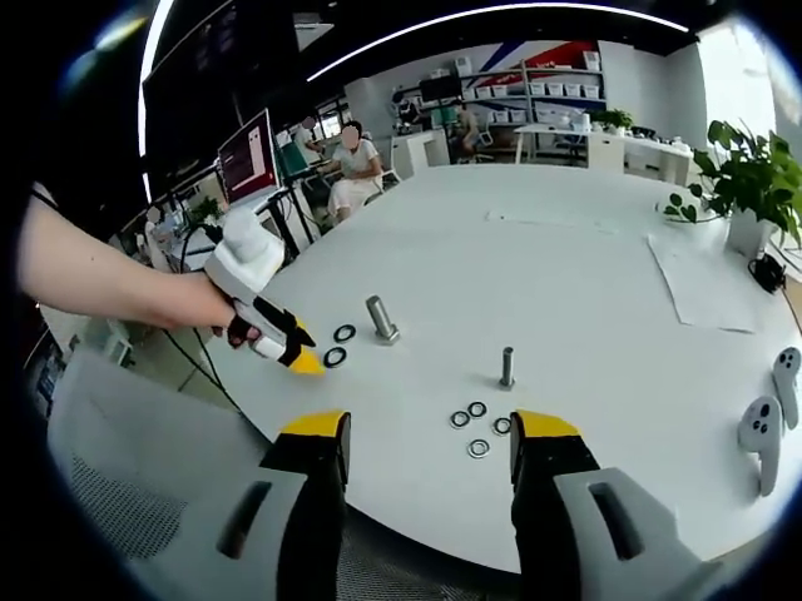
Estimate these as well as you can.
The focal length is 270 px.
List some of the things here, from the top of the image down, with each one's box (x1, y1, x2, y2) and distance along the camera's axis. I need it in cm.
white storage bin: [529, 83, 546, 95], 319.2 cm
computer monitor: [218, 109, 281, 205], 60.0 cm
white storage bin: [509, 110, 526, 123], 373.8 cm
metal bolt: [366, 295, 400, 346], 33.8 cm
metal bolt: [499, 347, 515, 391], 25.5 cm
metal washer: [467, 439, 490, 458], 21.6 cm

